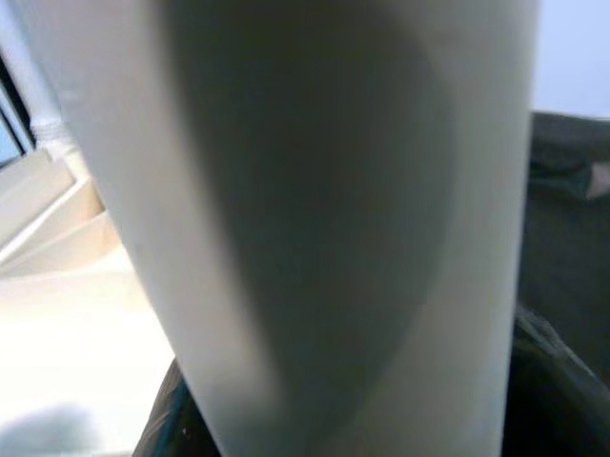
<question>How much distance separates the camera from the spot at column 167, row 192 in centimetres? No need to be exact. Say it as you would aloud.</question>
<answer>five centimetres</answer>
<question>Please compute the straight-line distance between the spot at column 239, row 259 and the spot at column 388, row 271. [centimetres] No need to be exact. Say it as you would aloud.</question>
<answer>two centimetres</answer>
<question>Estimate the camera's range to the spot at column 262, row 407. [centimetres] No need to be exact. Say it as you would aloud.</question>
<answer>six centimetres</answer>
<question>Estimate depth: the spot at column 239, row 259. [centimetres] No need to be exact. Say it as you would aloud.</question>
<answer>five centimetres</answer>
<question>How far is the spot at column 167, row 192 away from the spot at column 545, row 378 in centimetres? No need to be exact. Say it as you would aloud.</question>
<answer>six centimetres</answer>
<question>what depth is the spot at column 196, row 288 at
[centimetres] No need to be exact. Say it as you would aloud.</question>
<answer>six centimetres</answer>
<question>Is the gap between the camera and the spot at column 545, row 378 smaller than 9 centimetres? True or false?</question>
<answer>true</answer>
